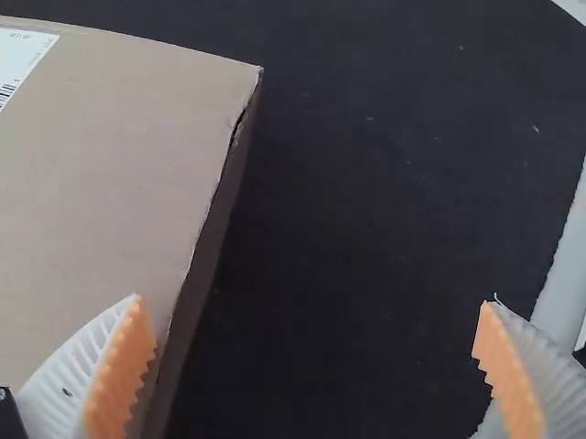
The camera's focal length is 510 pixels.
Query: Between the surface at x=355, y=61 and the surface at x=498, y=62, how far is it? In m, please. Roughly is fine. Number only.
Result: 0.13
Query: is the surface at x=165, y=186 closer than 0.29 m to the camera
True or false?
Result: true
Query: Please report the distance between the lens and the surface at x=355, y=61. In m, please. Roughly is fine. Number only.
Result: 0.31
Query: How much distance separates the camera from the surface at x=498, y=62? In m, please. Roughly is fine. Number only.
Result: 0.36
